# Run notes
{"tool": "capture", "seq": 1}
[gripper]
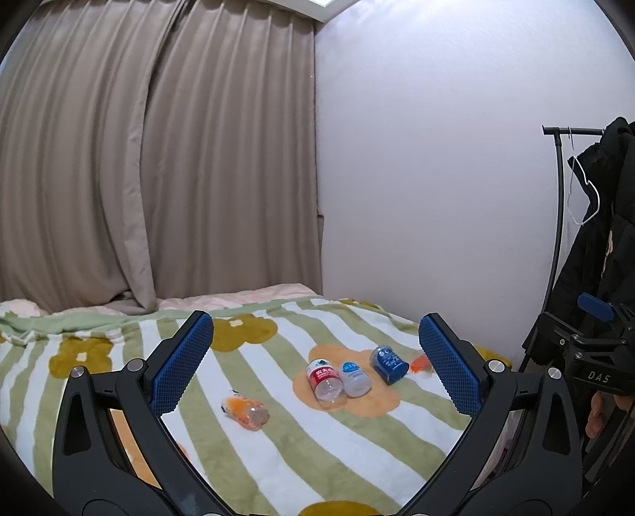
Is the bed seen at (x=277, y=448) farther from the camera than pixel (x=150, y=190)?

no

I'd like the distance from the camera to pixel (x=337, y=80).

The distance between the lens and pixel (x=337, y=80) is 103.7 cm.

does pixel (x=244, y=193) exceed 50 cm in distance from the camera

yes

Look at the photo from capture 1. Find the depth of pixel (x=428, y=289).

Pixel (x=428, y=289) is at a depth of 78.9 cm.

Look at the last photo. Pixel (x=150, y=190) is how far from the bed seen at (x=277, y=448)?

The vector from the bed seen at (x=277, y=448) to pixel (x=150, y=190) has a length of 107.4 cm.

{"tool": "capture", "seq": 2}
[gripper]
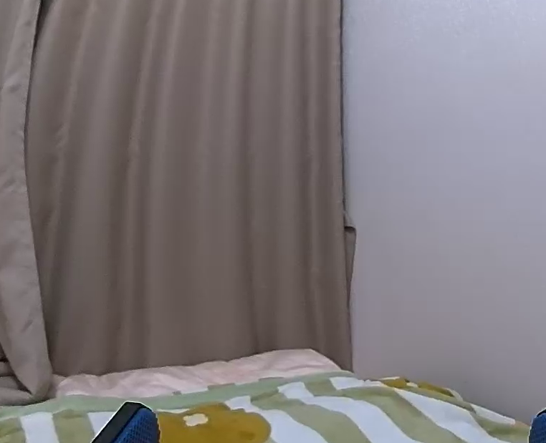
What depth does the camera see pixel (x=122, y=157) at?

Looking through the camera, pixel (x=122, y=157) is about 114.3 cm away.

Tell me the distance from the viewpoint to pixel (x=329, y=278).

Pixel (x=329, y=278) appears at a camera distance of 124.1 cm.

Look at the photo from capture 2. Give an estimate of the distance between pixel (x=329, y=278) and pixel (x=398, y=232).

Measured point to point, pixel (x=329, y=278) and pixel (x=398, y=232) are 26.3 cm apart.

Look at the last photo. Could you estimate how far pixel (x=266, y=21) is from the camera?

The picture puts pixel (x=266, y=21) at a depth of 126.1 cm.

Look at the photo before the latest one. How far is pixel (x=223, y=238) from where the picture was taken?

The distance between the lens and pixel (x=223, y=238) is 107.2 cm.

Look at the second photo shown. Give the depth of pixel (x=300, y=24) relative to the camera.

The scene depth at pixel (x=300, y=24) is 127.7 cm.

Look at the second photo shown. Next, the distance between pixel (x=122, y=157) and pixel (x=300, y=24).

The distance separating pixel (x=122, y=157) and pixel (x=300, y=24) is roughly 65.2 cm.

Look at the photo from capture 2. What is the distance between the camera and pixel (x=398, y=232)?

Pixel (x=398, y=232) lies at roughly 107.2 cm from the camera.

